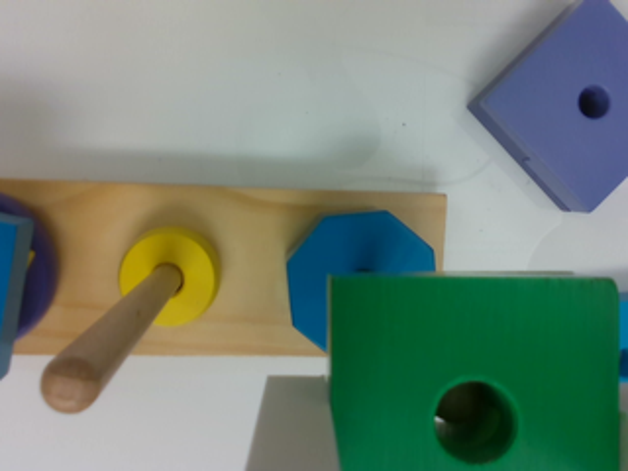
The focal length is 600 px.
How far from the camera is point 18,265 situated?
24.9cm

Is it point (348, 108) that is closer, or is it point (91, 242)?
point (91, 242)

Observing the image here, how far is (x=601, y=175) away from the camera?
30.9 cm

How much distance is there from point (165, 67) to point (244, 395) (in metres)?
0.181

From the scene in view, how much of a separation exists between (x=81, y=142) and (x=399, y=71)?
171 millimetres

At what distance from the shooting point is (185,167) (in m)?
0.320

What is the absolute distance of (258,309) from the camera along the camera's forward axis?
0.309m

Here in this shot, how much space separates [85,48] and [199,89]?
0.060 meters

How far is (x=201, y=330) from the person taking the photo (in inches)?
12.12

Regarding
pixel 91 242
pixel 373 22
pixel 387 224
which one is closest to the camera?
pixel 387 224

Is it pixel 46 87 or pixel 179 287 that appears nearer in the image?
pixel 179 287

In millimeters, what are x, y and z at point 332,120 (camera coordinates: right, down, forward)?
(10, -61, 323)

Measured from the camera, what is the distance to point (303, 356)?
31.3 cm

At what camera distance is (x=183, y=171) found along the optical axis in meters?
0.320

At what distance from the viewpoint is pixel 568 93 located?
0.304m

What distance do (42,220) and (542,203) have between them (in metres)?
0.263

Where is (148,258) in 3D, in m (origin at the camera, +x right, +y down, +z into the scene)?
(-0.078, 0.011, 0.282)

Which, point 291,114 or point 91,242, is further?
point 291,114

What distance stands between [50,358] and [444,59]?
0.262 metres

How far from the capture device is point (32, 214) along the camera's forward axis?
0.294 m

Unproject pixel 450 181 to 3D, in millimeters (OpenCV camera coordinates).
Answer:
(74, -29, 331)

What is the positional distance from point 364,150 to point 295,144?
3.7 cm

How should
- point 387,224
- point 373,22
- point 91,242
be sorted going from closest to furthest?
point 387,224 → point 91,242 → point 373,22
